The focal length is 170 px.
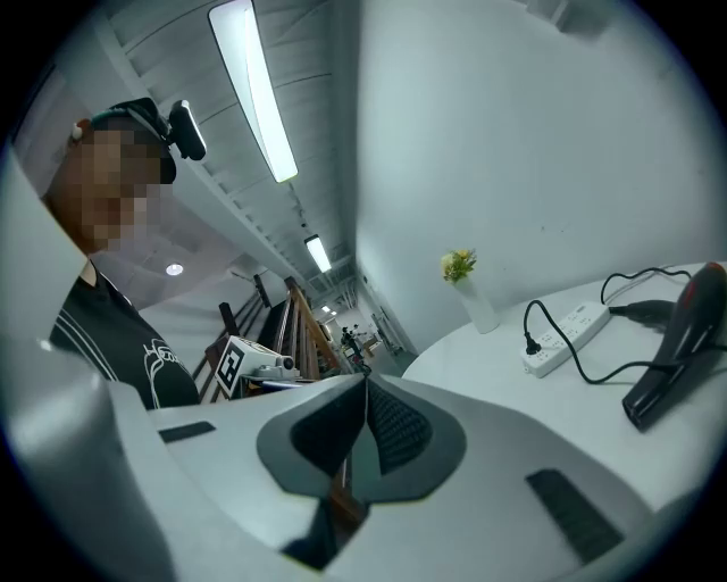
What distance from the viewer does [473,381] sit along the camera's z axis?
39.5 cm

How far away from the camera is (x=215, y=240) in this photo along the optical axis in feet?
7.652

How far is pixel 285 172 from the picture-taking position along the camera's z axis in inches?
42.86

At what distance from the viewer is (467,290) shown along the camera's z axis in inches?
23.40

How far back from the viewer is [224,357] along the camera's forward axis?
0.624ft

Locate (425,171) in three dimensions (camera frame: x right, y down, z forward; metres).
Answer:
(0.307, -0.624, 0.754)

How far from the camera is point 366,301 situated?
3.998 meters

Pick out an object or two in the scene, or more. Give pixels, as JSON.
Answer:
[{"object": "strip", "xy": [578, 323]}]

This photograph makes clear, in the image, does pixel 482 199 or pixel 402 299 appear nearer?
pixel 482 199

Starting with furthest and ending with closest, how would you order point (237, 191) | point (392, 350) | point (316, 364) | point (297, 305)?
point (392, 350), point (297, 305), point (316, 364), point (237, 191)

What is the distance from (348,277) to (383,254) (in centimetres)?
238.9

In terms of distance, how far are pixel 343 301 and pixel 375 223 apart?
9.477 feet

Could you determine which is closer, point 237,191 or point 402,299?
point 237,191

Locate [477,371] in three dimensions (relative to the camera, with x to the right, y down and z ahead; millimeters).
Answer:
(322, 228, 419)

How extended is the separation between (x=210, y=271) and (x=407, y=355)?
4.305 metres

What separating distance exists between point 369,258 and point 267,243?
1.407 m

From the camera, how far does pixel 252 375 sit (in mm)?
182

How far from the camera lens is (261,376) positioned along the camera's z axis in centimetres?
18.2
